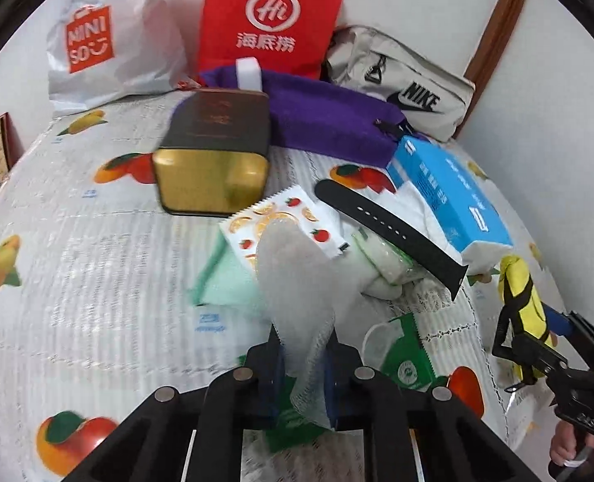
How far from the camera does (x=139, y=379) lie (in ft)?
0.34

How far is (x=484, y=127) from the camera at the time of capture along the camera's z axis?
1.811 feet

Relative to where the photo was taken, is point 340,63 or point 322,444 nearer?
point 322,444

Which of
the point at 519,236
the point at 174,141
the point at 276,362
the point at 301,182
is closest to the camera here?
the point at 276,362

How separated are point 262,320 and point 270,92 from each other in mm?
376

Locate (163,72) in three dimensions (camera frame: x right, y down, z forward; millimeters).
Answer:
(-206, -267, 290)

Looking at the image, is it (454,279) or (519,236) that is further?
(519,236)

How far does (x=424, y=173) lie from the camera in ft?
0.76

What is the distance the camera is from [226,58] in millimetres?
341

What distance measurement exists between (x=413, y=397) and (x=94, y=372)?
161mm

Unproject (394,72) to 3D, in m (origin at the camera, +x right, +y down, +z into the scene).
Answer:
(0.180, -0.323, 0.377)

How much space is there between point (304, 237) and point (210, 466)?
0.13 meters

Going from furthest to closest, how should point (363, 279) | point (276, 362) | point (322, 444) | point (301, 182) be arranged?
1. point (301, 182)
2. point (363, 279)
3. point (322, 444)
4. point (276, 362)

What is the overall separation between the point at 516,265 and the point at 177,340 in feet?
0.78

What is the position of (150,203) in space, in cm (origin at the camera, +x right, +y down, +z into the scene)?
(-12.1, -3.3, 18.4)

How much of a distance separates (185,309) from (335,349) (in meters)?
0.10

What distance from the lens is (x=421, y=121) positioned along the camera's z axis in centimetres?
44.7

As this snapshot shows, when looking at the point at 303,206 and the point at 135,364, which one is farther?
the point at 303,206

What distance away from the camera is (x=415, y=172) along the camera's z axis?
246 mm

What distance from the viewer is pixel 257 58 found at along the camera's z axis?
1.161 feet

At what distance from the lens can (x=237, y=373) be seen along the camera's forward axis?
0.240 feet

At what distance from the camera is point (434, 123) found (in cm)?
45.1

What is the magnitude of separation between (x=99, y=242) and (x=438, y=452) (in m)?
0.22
